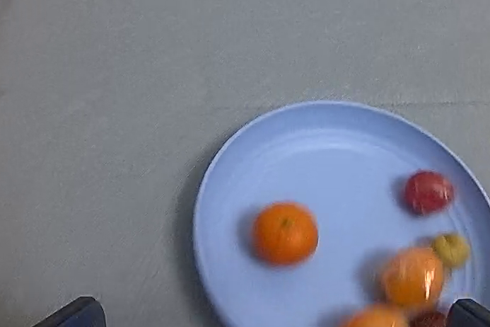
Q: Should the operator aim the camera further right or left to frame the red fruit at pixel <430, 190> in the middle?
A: right
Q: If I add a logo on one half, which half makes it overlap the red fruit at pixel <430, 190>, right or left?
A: right
